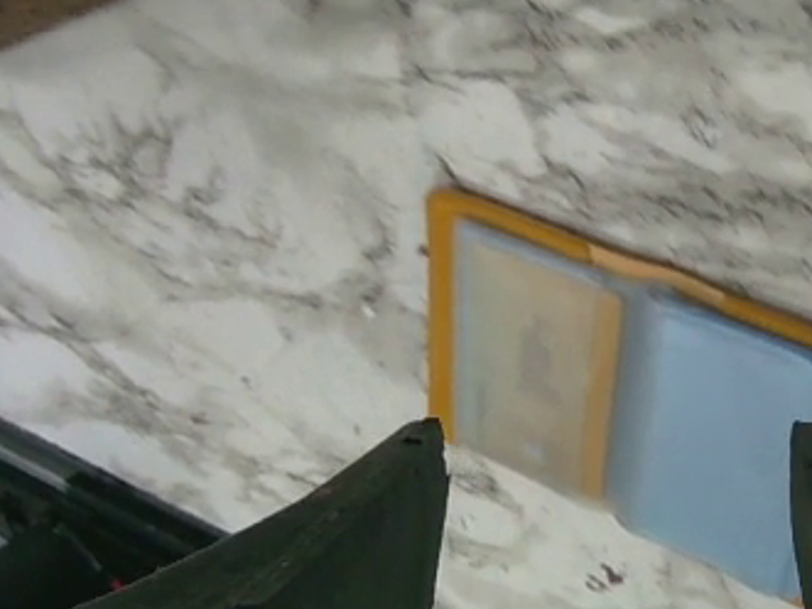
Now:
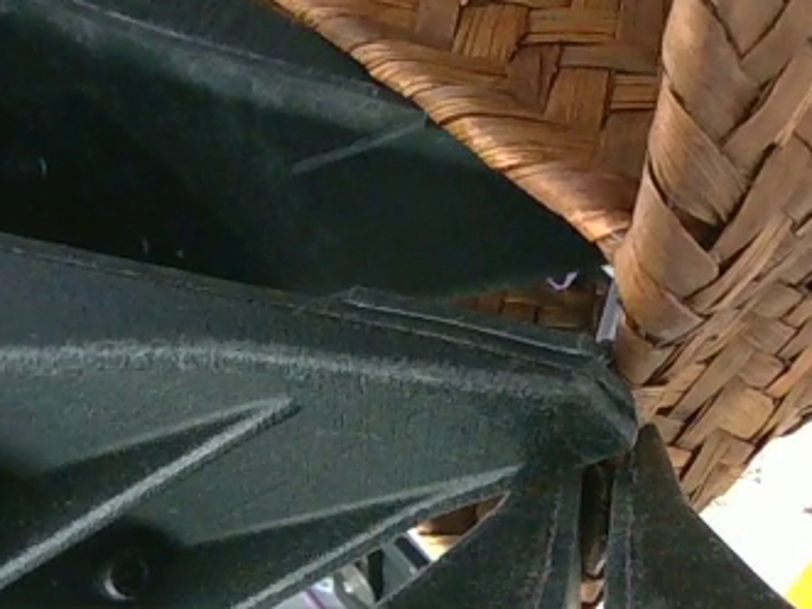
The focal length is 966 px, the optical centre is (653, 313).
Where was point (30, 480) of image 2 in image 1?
out of view
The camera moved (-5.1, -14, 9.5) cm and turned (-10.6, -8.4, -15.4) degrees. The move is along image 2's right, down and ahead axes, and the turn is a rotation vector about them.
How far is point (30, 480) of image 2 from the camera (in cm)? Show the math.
In image 1: out of view, so can't triangulate
Estimated depth: about 11.1 cm
